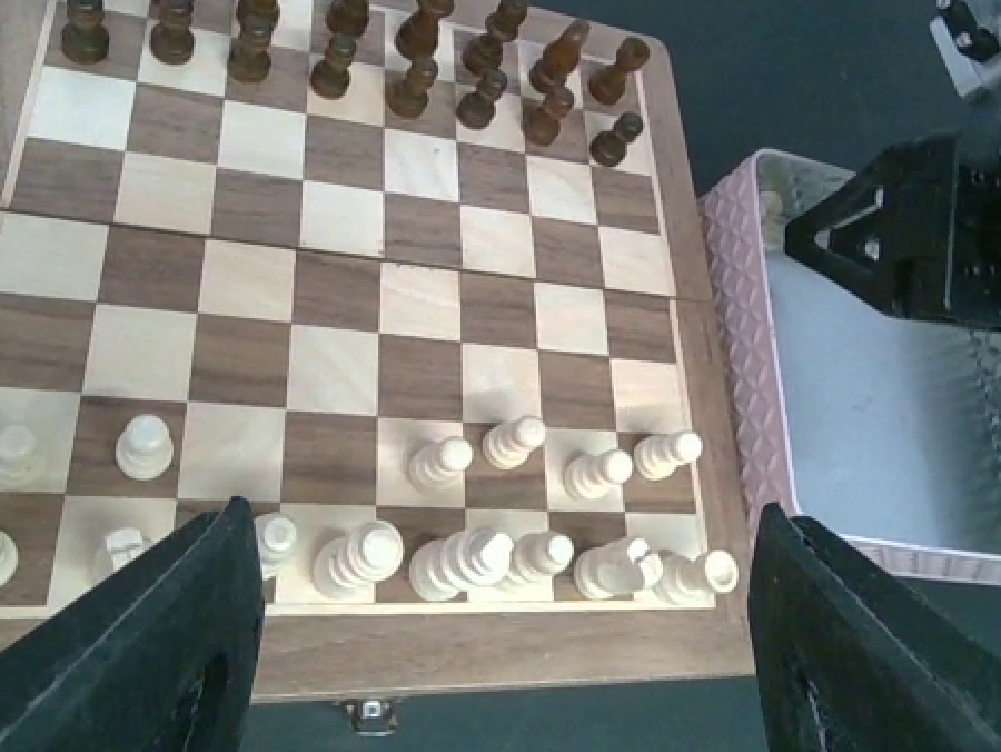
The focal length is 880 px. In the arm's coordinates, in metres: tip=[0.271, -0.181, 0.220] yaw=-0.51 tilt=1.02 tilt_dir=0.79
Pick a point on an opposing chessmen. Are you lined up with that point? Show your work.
Opposing chessmen: at (612, 143)
Where the gripper would land if lowered vertically: (249, 675)
Offset right in the picture: about 0.119 m
Offset up in the picture: about 0.210 m
Picture right, in the arm's axes = (cos(yaw), sin(yaw)) = (cos(-0.51), sin(-0.51)) = (0.873, -0.488)
Picture up, in the arm's axes = (-sin(yaw), cos(yaw)) = (0.488, 0.873)
Move = offset right * picture right + offset up * picture up = 0.119 * (0.873, -0.488) + 0.210 * (0.488, 0.873) = (0.206, 0.125) m
New position = tip + move = (0.271, -0.181) + (0.206, 0.125) = (0.477, -0.056) m
Distance to move = sqrt(0.206^2 + 0.125^2) = 0.241 m
Lined up (within 0.02 m)? 0.241 >= 0.02, so no
